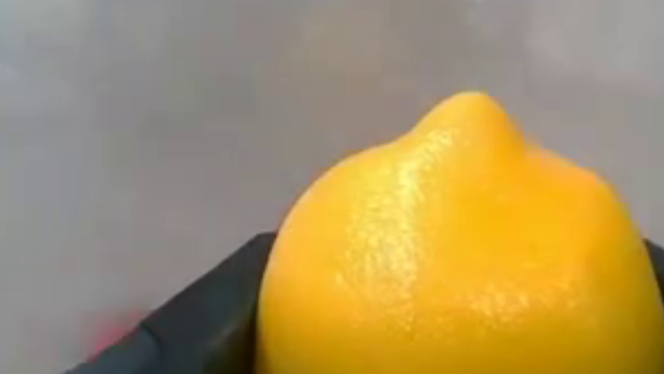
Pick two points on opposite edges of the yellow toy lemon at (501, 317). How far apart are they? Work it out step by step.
Physical size: about 4.5 cm
Opposite edges: (259, 317), (662, 317)
Size in the image = 662 - 259 = 403 px
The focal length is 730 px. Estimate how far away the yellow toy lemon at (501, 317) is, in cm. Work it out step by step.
Distance from the camera = focal length * physical size / size in the image = 730 * 4.5 / 403 = 8.2 cm
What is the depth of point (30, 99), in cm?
15.2
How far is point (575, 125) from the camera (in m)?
0.171
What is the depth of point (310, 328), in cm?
7.6
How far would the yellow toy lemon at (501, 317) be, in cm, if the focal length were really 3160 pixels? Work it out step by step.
Distance from the camera = focal length * physical size / size in the image = 3160 * 4.5 / 403 = 35.3 cm
